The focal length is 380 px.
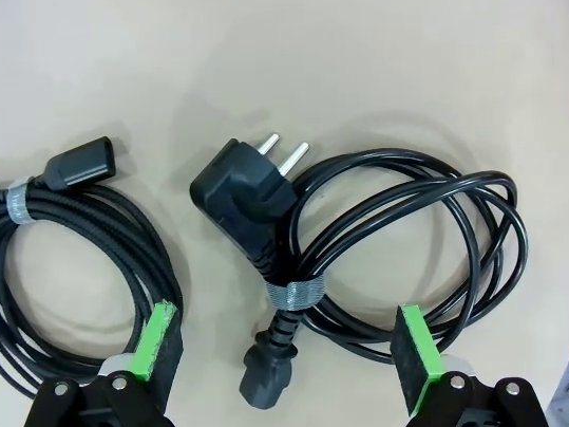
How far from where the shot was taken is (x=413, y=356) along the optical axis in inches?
4.34

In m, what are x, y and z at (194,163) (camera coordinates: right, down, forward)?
(-0.040, -0.022, 0.165)

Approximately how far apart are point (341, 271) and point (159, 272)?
0.293ft

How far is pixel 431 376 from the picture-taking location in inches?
3.74

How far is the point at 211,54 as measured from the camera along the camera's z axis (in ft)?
0.49

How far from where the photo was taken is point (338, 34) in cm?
15.4

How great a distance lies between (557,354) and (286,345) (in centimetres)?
25.2

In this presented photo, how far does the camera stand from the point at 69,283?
6.93 inches

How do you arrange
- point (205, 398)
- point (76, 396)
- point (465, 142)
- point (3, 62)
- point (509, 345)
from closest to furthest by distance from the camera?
point (76, 396) < point (3, 62) < point (465, 142) < point (205, 398) < point (509, 345)

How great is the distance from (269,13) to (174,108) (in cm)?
5.8

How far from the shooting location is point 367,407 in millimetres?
232

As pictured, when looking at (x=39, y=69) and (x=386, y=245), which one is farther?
(x=386, y=245)

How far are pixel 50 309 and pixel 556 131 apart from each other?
30.8 cm

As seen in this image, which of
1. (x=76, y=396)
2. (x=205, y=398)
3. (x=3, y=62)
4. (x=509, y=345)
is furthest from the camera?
(x=509, y=345)

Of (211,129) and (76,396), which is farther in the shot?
(211,129)

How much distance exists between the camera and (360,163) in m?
0.17

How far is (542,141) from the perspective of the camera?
183 mm

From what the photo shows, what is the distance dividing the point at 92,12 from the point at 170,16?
0.04 m

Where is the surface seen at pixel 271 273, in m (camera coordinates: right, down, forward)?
(-0.006, 0.026, 0.168)

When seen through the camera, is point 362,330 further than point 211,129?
Yes

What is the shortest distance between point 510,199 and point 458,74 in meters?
0.07

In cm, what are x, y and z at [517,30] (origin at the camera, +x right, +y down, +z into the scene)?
(12.5, -9.7, 16.0)

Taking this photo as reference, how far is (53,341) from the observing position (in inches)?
7.30
